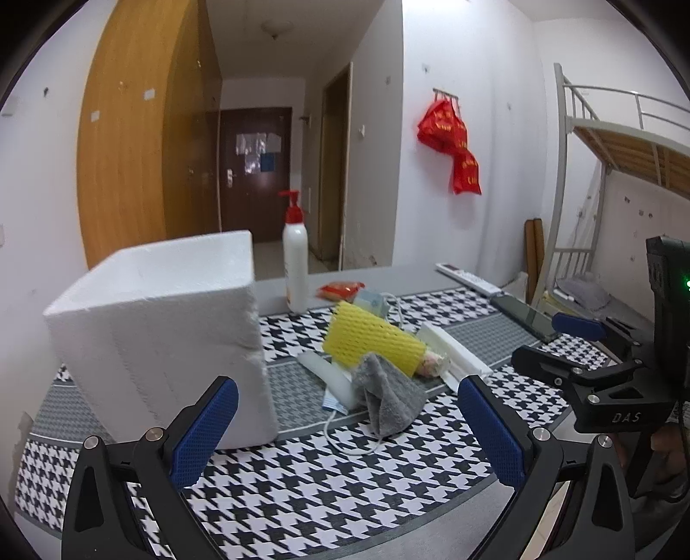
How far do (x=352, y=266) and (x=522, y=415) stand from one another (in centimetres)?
198.6

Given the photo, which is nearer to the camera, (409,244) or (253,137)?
(409,244)

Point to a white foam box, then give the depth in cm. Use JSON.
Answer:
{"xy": [160, 332], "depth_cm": 13.7}

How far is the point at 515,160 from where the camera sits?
1.561 m

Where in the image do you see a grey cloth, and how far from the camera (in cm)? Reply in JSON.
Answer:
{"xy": [388, 401], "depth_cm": 22.1}

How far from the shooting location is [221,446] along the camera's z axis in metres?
0.197

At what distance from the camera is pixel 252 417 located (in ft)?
0.634

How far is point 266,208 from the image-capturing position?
359.8 cm

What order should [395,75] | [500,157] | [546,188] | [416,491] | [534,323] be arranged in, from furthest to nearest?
[546,188] > [500,157] > [395,75] > [534,323] > [416,491]

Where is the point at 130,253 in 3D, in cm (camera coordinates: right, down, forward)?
(-25.3, -5.4, 23.1)

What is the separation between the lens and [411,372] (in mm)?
278

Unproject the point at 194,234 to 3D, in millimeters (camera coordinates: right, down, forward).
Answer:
(-1215, -517, 1824)

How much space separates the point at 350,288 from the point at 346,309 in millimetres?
184

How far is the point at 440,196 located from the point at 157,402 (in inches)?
65.81

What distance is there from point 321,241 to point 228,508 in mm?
2929

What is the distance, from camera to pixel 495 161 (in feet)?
4.945

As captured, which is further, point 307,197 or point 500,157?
point 307,197

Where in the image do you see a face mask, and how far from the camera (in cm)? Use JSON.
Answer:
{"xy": [341, 403], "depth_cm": 26.6}

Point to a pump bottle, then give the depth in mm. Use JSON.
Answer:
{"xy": [296, 267], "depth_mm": 406}

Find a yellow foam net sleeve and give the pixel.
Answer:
[371,343]

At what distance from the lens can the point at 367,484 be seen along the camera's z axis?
0.184m

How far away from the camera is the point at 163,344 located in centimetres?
14.1
